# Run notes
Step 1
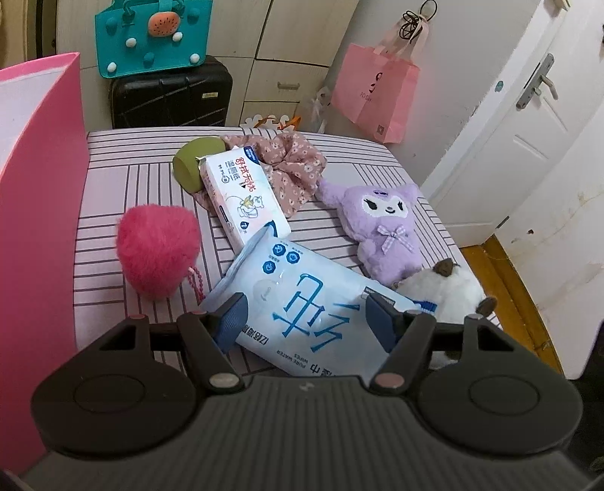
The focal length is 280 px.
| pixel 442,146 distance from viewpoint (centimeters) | 67.7 |
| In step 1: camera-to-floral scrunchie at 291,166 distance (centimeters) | 22.6 |
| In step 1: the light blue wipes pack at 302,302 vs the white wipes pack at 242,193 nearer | light blue wipes pack |
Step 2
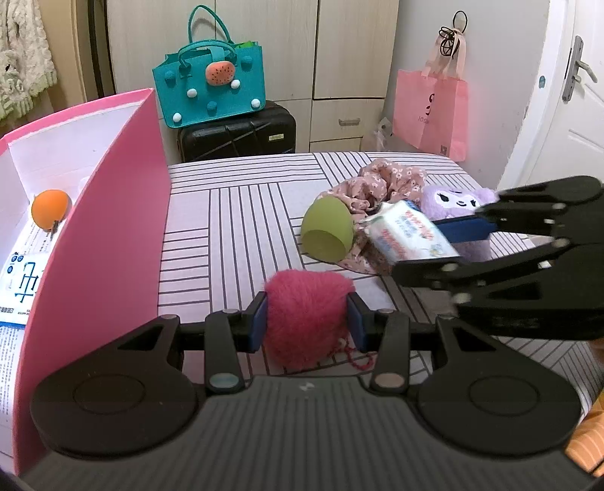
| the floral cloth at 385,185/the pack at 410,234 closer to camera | pack |
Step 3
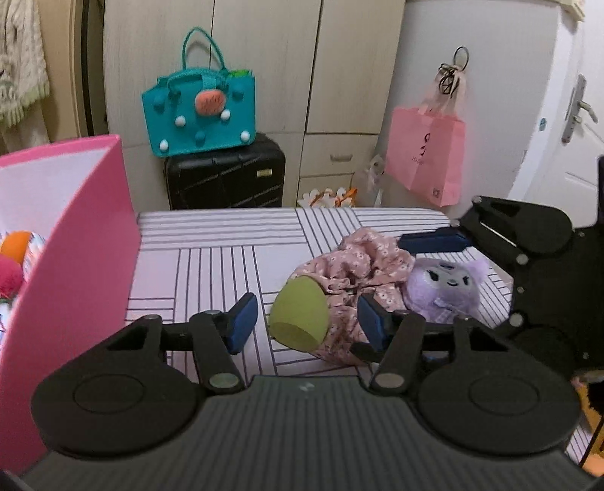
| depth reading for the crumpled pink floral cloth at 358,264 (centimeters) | 20.4 |
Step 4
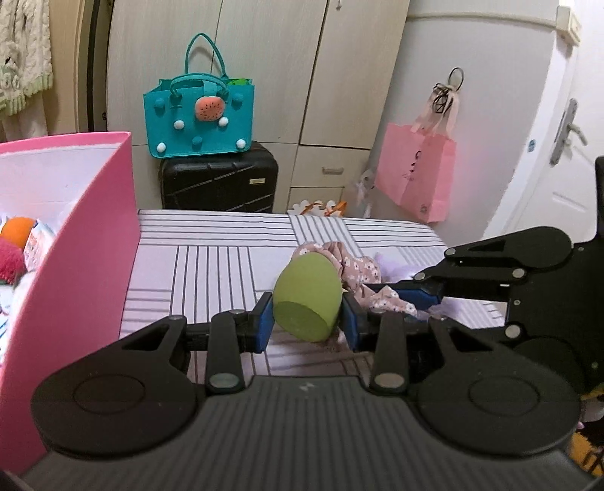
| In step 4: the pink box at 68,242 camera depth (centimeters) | 9.6 |
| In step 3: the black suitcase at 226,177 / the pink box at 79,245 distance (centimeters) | 64.0 |
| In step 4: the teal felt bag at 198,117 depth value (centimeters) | 61.6 |
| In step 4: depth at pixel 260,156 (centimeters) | 79.3 |
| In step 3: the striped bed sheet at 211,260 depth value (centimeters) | 23.7 |
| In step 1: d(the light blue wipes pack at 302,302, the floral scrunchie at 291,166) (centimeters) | 12.3 |
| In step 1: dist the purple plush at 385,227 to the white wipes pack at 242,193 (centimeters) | 11.7 |
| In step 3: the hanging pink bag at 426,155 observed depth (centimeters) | 77.1 |
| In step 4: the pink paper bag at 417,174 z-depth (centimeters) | 80.4 |
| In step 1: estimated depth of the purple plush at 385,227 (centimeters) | 22.5 |
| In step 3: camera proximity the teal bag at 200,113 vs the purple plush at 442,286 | purple plush |
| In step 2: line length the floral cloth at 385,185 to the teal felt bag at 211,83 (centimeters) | 59.3 |
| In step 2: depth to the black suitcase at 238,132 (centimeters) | 72.2 |
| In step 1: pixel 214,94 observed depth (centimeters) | 67.4 |
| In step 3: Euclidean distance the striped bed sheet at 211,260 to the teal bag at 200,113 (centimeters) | 51.1 |
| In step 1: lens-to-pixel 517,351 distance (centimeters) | 5.6 |
